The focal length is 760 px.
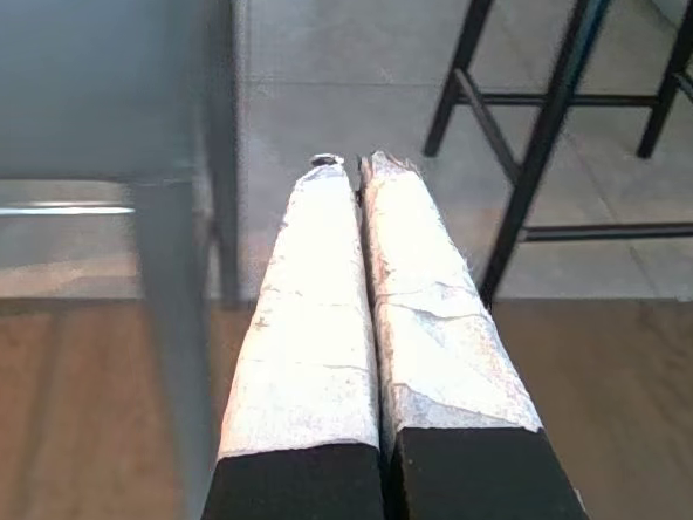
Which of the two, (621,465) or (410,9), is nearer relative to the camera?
(621,465)

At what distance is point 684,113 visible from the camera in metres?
1.553

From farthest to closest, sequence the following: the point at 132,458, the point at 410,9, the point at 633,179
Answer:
1. the point at 410,9
2. the point at 633,179
3. the point at 132,458

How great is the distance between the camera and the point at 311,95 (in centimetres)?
148.3

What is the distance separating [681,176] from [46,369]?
110.1 centimetres

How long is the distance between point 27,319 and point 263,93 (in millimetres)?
678

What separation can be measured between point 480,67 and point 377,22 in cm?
27.6

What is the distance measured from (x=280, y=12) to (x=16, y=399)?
1.147 meters

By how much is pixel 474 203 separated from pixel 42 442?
2.484ft

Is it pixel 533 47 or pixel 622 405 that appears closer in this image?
pixel 622 405

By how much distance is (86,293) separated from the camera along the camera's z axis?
1.045m

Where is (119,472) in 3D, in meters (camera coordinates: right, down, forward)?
(-0.257, 0.240, 0.857)

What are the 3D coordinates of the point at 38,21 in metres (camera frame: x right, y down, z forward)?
(-0.139, -0.108, 0.331)

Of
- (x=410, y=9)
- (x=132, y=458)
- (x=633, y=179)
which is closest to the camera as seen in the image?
(x=132, y=458)

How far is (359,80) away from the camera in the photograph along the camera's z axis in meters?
1.544

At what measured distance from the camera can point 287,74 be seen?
1537 millimetres

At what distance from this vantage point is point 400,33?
5.610 ft

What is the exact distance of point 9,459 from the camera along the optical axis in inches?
33.63

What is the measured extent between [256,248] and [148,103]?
0.808m

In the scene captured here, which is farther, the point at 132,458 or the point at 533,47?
the point at 533,47

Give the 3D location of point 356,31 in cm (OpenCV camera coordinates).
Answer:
(2.0, -51.4, 170.4)

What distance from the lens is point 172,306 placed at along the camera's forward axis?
46.6 centimetres

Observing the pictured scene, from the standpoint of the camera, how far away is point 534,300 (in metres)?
1.120
